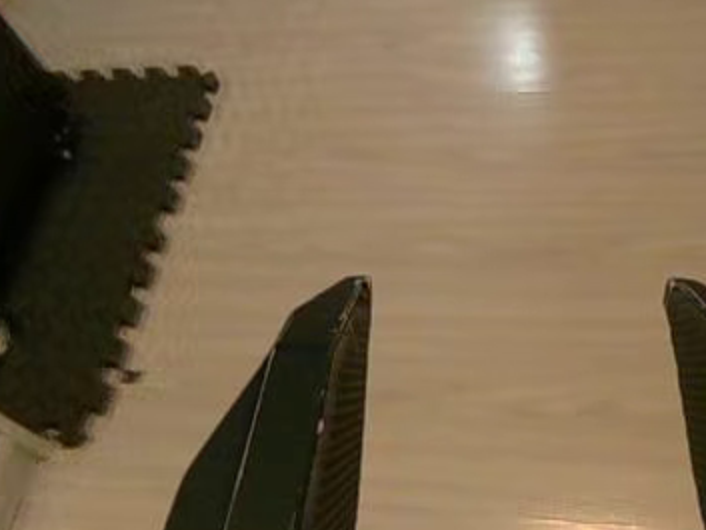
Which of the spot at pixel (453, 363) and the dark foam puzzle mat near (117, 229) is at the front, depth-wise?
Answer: the spot at pixel (453, 363)
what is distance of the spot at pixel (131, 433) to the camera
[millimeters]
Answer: 971 mm
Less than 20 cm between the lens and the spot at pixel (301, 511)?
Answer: yes
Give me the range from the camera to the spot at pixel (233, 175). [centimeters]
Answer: 113.1 cm
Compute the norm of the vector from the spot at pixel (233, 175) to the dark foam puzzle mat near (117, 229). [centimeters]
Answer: 16.3 cm
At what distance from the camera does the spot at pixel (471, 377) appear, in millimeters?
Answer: 883 mm
